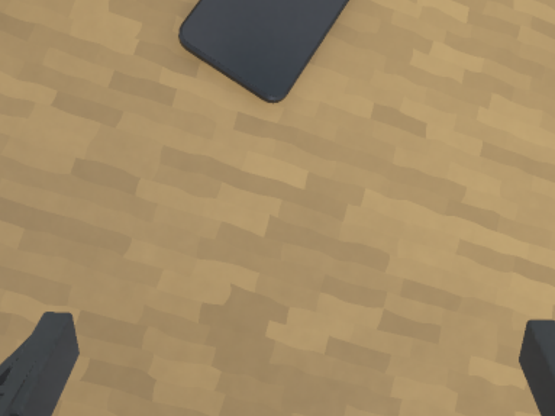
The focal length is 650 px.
Depth check: is the spot at <449, 165> in front of the spot at <164, 393> from the camera's point of view?
No.
How far does the spot at <335, 270> lie from the point of view of this shot?
Roughly 14.6 inches from the viewpoint.
Say how far the spot at <164, 393> is from the spot at <154, 312>.
1.7 inches
i need the depth for the spot at <248, 342>
Looks like 14.0 inches.
How far away from the viewer does the spot at <342, 335> sit?
14.4 inches.
Report the depth value at the spot at <154, 312>.
The depth is 13.7 inches.
The spot at <248, 342> from the spot at <449, 165>, distance?
About 6.4 inches, straight-line.
Please tell me the depth of the spot at <478, 342> as seen from the camera.
It's about 14.9 inches away.
